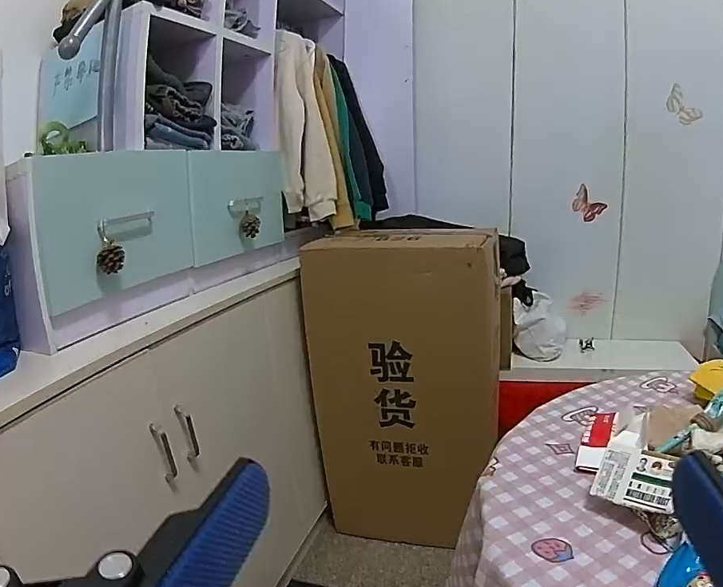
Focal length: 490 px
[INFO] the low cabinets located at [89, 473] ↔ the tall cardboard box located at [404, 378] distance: 748 millimetres
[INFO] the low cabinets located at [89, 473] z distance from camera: 589 millimetres
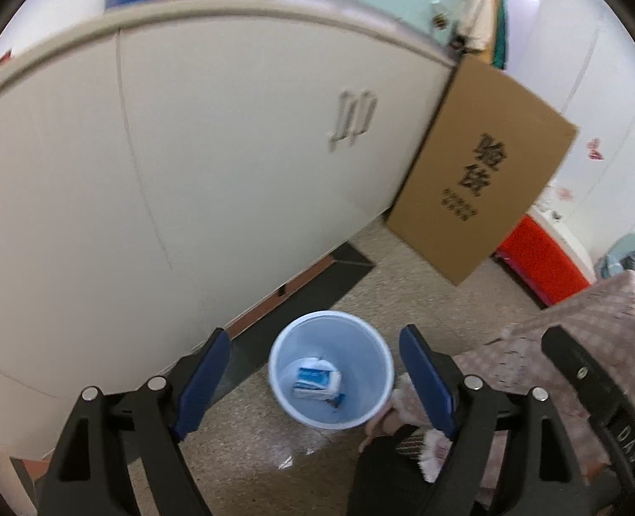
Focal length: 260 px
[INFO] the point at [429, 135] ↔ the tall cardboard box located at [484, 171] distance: 233 millimetres
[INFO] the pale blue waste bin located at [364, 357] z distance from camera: 572 millimetres
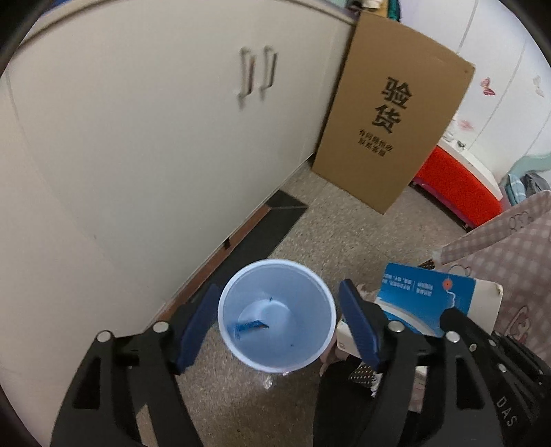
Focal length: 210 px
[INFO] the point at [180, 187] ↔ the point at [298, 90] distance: 423 millimetres
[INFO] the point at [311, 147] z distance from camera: 934 millimetres
